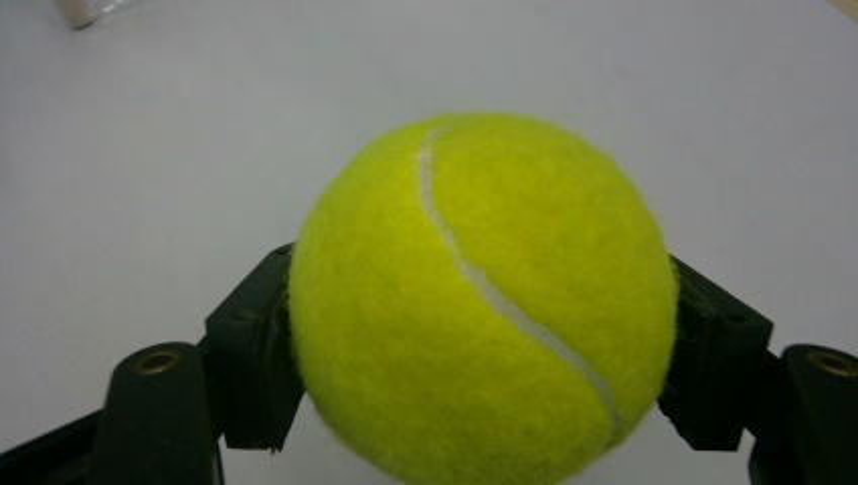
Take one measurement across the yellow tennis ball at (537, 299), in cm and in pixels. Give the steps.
Actual size ≈ 5.6 cm
Endpoints: (290, 299), (674, 299)
Apparent size = 674 − 290 = 384 px
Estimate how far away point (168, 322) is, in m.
0.169
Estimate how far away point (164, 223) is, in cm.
18.4
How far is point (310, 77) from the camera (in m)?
0.214
